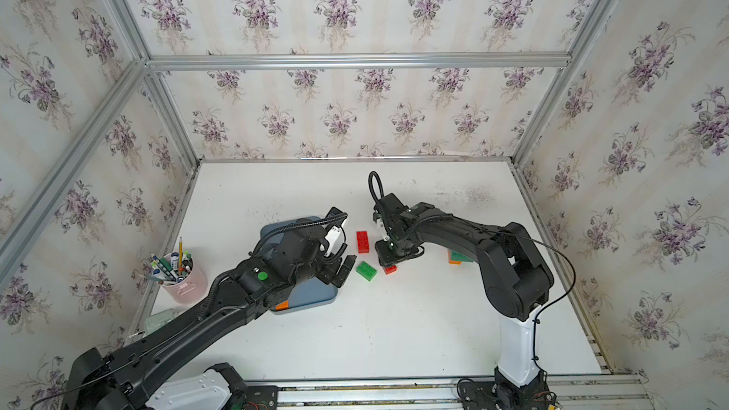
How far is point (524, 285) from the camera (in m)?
0.526
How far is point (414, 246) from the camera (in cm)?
89.6
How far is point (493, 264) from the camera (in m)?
0.520
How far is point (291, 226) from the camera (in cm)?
56.2
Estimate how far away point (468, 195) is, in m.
1.142
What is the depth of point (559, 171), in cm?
107.1
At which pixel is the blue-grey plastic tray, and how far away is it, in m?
(309, 291), 0.911 m
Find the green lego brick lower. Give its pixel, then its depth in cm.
(364, 269), 94.4 cm
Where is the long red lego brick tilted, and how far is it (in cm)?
(363, 240), 100.7 cm
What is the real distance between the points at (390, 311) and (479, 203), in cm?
48.2
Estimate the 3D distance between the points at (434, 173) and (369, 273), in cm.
51.9
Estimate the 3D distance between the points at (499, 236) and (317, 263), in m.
0.325
